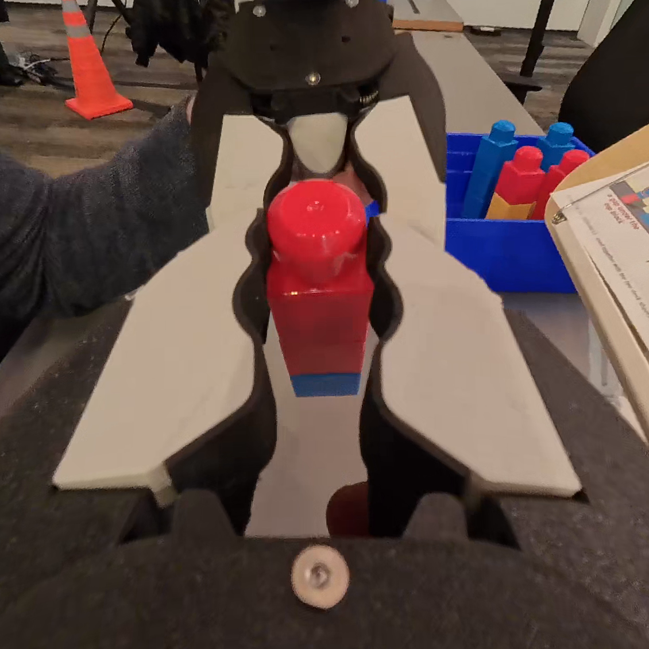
* **the spot at (463, 354) distance from lens (centimeters):** 8.3
* **larger camera distance the spot at (615, 123) or the spot at (478, 224):** spot at (615, 123)
* **the spot at (90, 377) range from camera (centimeters):** 7.7
